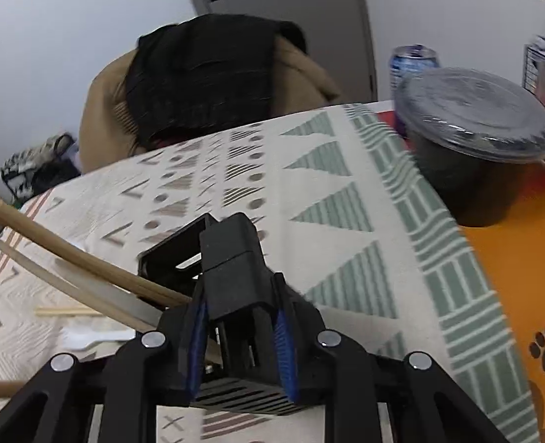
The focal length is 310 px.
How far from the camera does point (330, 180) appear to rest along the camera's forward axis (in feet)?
1.063

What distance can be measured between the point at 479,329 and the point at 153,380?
0.698ft

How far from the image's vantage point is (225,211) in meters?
0.329

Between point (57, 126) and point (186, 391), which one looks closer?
point (186, 391)

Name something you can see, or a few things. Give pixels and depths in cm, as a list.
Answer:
- lidded black takeaway bowl (477, 122): 19.0 cm

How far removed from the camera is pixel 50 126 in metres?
1.521

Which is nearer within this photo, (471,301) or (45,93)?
(471,301)

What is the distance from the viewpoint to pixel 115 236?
333mm

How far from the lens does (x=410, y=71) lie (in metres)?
0.289

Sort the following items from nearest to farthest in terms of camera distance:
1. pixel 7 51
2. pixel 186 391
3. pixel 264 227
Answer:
pixel 186 391 < pixel 264 227 < pixel 7 51

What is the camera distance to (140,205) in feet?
1.203

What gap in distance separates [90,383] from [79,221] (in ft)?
1.279

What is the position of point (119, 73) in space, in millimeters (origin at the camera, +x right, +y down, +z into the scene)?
(-302, -295, 503)

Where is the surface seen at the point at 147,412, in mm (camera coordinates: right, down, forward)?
(-26, 43, 54)

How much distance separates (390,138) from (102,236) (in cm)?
36.6

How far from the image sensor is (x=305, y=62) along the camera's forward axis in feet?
1.539

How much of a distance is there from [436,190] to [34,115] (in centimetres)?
215.2

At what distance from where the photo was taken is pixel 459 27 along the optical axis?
2.249ft
